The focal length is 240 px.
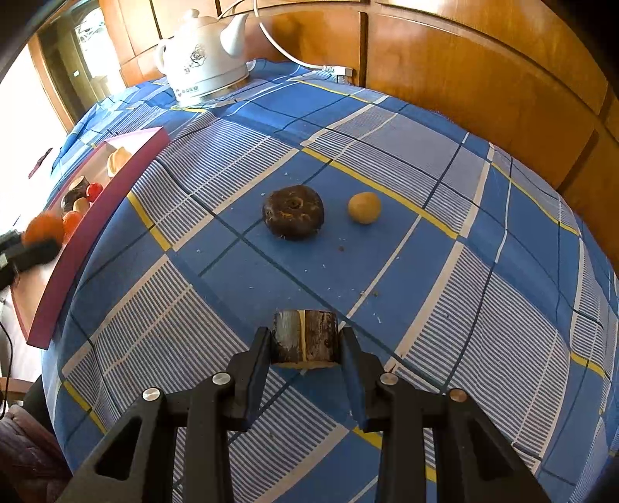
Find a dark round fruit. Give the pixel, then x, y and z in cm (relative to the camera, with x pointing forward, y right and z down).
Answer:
[293,212], at (15.3, -0.7, -3.8)

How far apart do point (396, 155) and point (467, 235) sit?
0.107 m

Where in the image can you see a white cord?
(294, 59)

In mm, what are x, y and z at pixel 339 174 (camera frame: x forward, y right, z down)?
(199, 31, -85)

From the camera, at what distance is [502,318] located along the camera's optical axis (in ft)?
0.429

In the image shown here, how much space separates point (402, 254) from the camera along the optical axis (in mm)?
161

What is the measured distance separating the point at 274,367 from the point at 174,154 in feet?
0.791

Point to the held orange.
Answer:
(43, 230)

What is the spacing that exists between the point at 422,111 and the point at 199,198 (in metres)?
0.317

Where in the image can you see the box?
(97, 217)

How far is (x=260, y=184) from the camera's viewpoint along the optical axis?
19.8cm

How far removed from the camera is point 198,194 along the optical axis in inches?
7.72

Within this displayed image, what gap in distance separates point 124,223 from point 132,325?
0.322 feet

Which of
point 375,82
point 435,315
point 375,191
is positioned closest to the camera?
point 435,315

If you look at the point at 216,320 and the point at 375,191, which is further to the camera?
the point at 375,191

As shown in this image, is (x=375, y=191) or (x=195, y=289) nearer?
(x=195, y=289)

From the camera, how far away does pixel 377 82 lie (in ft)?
0.987

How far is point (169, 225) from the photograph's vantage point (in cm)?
18.1

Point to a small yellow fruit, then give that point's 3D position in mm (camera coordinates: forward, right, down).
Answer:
(364, 208), at (163, 43, -44)

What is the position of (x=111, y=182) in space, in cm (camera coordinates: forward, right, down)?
(17.9, -20.7, -9.4)

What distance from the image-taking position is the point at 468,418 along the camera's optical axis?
52 millimetres

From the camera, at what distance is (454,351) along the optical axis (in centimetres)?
12.5

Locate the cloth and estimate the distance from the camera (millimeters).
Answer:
(426, 271), 154 millimeters
